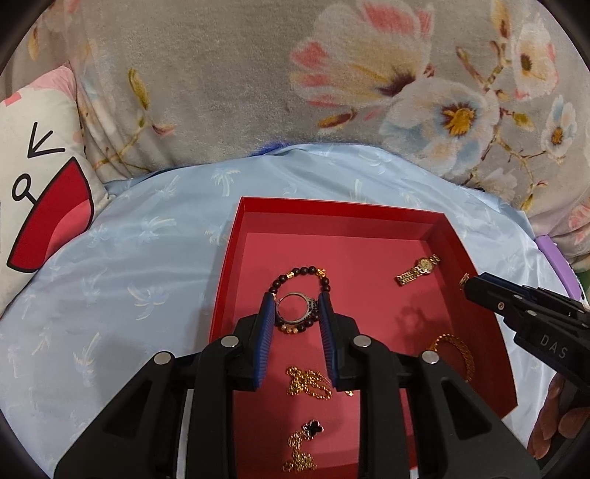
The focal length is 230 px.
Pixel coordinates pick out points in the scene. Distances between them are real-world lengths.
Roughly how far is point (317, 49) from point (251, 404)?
35.9 centimetres

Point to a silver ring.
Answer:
(295,308)

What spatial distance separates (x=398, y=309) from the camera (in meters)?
0.20

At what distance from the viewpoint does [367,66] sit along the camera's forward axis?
211 mm

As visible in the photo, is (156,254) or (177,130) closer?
(156,254)

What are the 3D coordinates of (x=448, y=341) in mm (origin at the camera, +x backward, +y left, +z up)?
(-172, -154, -103)

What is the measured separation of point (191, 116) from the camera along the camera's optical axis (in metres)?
0.27

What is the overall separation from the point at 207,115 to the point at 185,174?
9.5 centimetres

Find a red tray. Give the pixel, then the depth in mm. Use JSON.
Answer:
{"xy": [332, 212], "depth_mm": 236}

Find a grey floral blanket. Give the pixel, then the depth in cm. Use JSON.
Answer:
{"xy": [295, 81], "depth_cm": 23.8}

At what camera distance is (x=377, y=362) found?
64 millimetres

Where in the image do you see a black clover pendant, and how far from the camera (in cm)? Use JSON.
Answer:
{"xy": [312, 429], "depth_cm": 12.1}

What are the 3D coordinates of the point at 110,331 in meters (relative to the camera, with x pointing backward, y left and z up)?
(-0.151, 0.179, -0.089)

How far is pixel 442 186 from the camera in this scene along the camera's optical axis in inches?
11.94

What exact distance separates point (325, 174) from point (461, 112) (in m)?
0.24

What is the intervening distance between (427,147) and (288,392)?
378mm

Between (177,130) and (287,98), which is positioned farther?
(177,130)

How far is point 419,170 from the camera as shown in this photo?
12.15 inches

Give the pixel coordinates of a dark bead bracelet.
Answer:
[301, 273]

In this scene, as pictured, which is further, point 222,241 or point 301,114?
point 301,114

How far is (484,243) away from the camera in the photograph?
26.1 cm

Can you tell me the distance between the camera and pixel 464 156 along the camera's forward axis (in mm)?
303
